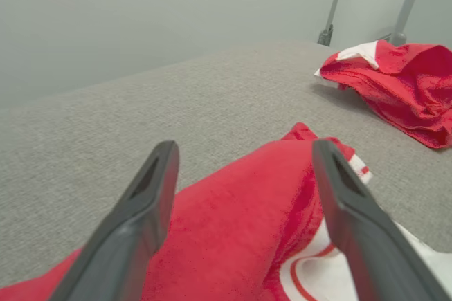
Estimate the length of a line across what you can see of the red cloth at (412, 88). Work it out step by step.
True size ≈ 8.2 cm
Edges: (389, 123), (443, 46)
Size in pixels = √((443 − 389)² + (123 − 46)²) = 94 px
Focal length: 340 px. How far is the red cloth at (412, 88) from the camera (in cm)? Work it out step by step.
Distance = focal length × true size ÷ size in pixels = 340 × 8.2 ÷ 94 = 29.7 cm
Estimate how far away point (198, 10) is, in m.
0.718
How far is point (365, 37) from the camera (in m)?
1.219
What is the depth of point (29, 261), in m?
0.150
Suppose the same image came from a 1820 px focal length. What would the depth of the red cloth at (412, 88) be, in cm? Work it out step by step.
Distance = focal length × true size ÷ size in pixels = 1820 × 8.2 ÷ 94 = 158.8 cm
